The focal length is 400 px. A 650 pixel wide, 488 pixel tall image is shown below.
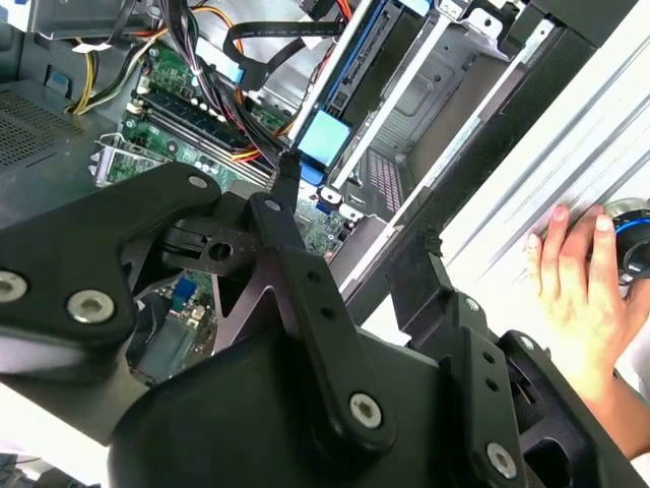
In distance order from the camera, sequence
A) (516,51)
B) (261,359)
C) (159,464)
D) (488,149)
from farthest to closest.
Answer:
(488,149) → (516,51) → (261,359) → (159,464)

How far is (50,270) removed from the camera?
6.3 centimetres

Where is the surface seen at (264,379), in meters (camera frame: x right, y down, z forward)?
(-0.010, 0.023, 0.067)

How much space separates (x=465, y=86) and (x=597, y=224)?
182 millimetres

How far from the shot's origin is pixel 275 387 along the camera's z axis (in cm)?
6.7

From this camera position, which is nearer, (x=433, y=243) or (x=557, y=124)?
(x=433, y=243)

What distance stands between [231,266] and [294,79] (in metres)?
0.30

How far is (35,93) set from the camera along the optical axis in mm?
364

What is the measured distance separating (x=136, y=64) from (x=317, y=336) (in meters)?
0.38

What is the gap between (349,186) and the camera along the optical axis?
264 mm

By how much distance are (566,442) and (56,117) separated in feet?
1.39

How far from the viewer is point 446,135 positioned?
0.986 ft

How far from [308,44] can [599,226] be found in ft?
0.99

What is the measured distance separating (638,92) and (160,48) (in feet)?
1.36

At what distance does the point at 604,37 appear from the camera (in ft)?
0.58

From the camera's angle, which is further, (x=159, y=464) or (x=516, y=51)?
(x=516, y=51)

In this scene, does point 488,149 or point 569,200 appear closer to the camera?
point 488,149

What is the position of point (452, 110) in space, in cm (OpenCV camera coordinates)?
(10.3, -10.5, 31.9)

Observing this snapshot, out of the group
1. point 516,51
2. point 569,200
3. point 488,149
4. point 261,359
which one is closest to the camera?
point 261,359

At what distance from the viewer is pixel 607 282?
359 mm

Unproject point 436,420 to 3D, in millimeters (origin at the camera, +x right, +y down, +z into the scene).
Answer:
(22, 34, 76)

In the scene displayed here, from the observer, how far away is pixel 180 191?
0.10 m

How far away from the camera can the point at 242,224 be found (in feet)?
0.34
